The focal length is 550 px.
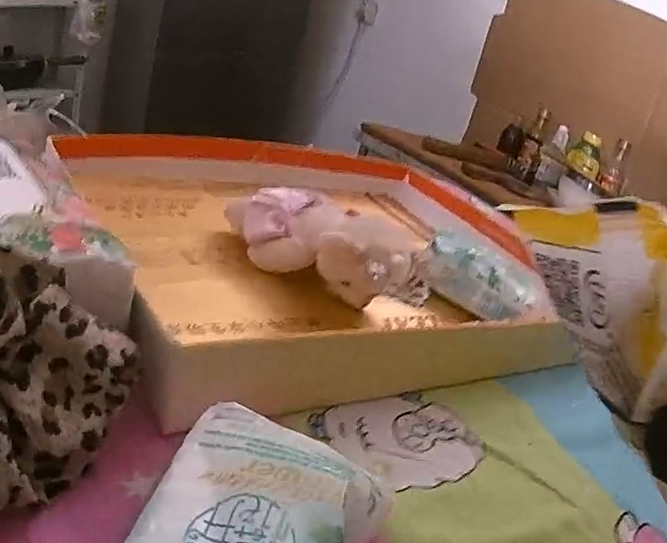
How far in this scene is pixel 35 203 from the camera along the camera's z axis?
14.8 cm

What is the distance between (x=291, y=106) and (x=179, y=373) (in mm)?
2237

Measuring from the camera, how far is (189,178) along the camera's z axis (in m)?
0.359

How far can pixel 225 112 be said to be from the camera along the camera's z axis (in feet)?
6.479

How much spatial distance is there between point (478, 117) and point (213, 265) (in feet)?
5.260

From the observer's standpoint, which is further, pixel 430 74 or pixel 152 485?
pixel 430 74

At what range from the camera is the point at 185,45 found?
1.746 m

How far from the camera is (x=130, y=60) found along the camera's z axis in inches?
72.35

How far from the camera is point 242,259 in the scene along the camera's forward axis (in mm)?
276

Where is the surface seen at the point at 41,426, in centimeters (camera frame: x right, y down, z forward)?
(-6.6, 3.3, 10.7)

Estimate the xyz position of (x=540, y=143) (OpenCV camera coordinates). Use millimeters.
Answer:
(608, -399, 1499)

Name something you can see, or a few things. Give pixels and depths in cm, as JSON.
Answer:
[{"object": "pink-and-cream plush toy", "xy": [314, 242], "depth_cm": 25.2}, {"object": "orange-rimmed cardboard tray", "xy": [305, 358], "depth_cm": 17.2}, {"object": "small tissue pack", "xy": [479, 278], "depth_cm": 29.9}]

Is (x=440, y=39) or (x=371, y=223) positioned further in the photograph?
(x=440, y=39)

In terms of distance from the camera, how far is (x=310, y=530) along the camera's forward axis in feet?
0.343

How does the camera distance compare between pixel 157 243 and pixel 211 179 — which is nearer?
pixel 157 243

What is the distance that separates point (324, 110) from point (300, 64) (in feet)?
0.819

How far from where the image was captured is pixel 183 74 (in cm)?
179.6

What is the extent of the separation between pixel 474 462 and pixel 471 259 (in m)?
0.136
